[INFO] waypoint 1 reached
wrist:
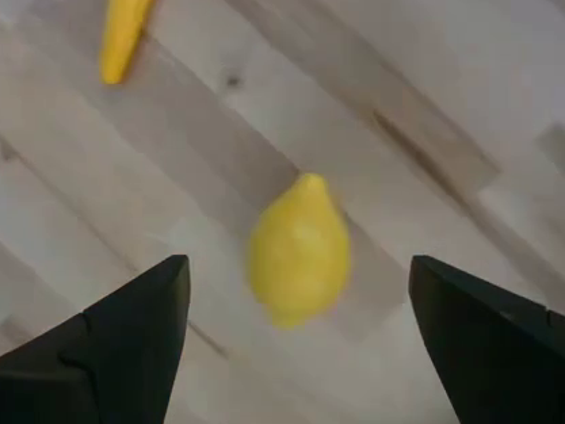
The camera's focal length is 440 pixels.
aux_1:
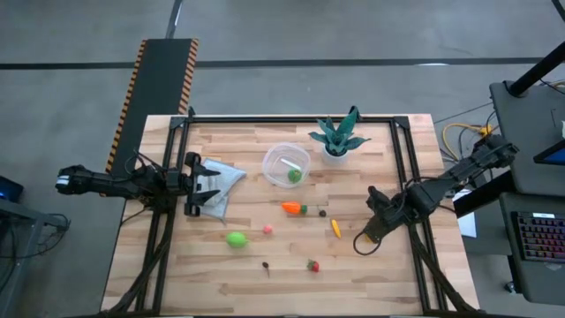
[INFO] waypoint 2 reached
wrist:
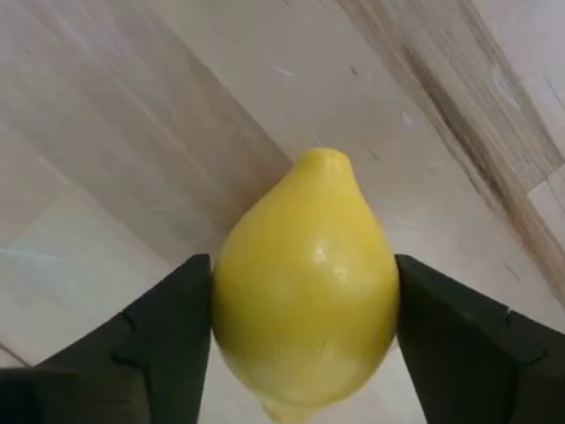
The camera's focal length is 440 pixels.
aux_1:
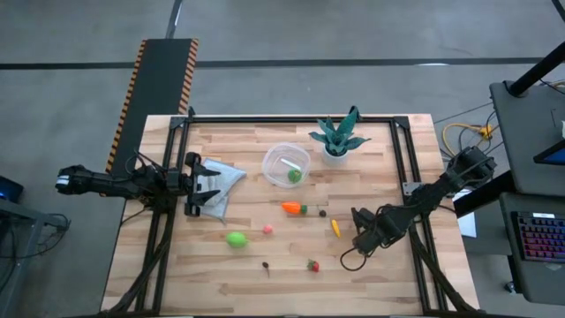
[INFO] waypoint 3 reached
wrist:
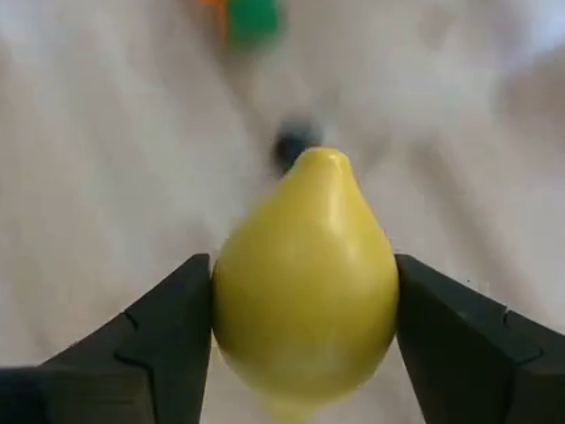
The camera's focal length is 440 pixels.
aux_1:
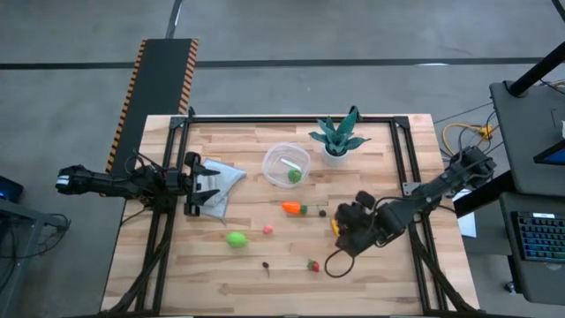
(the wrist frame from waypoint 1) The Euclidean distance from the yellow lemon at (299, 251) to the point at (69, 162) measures 4.8 inches.
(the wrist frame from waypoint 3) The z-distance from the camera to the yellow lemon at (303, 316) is 3.3 inches.
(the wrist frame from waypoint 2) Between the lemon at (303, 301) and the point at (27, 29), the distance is 3.5 inches.
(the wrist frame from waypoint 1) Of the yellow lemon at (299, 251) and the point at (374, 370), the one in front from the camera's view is the yellow lemon at (299, 251).
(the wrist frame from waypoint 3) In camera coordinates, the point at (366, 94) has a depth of 9.6 inches.
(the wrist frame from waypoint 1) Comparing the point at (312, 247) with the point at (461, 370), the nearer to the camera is the point at (461, 370).
